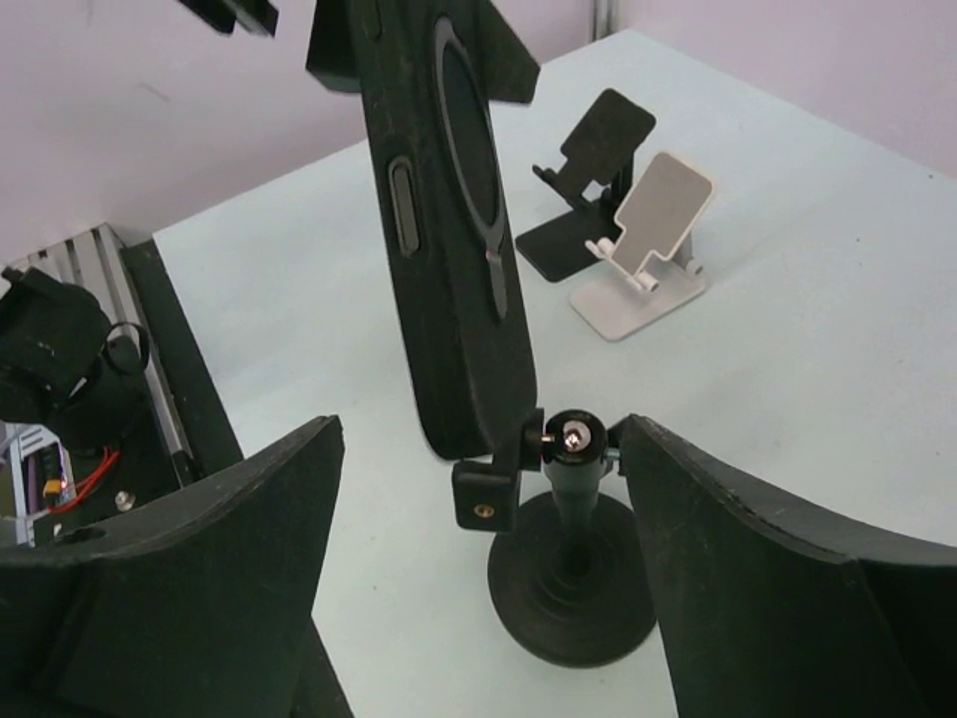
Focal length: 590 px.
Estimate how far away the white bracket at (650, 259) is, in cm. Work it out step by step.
Real size ≈ 14.7 cm
Edge pixels: (595, 329), (712, 183)
Size in pixels = sqrt((712 - 595)^2 + (329 - 183)^2) = 187 px
Depth = focal length * real size / size in pixels = 590 * 14.7 / 187 = 46.4 cm
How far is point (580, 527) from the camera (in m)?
0.314
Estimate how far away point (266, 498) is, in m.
0.100
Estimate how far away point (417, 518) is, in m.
0.414
